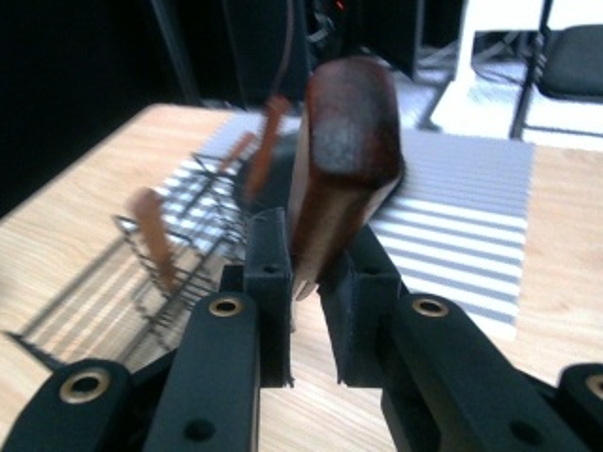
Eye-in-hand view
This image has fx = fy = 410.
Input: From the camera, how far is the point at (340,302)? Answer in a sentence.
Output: It's 0.087 m away.
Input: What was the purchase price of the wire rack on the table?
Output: The photo cannot show its price.
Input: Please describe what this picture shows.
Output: A black two-fingered gripper holds an object by its dark brown wooden handle above a light wooden table, on which a wire rack and a grey and white striped mat are also visible.
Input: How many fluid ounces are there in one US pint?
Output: One US pint contains 16 US fluid ounces.
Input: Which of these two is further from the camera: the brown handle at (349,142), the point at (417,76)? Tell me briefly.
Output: Farther: the point at (417,76)
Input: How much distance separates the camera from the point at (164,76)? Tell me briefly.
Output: 1.228 m from the camera.
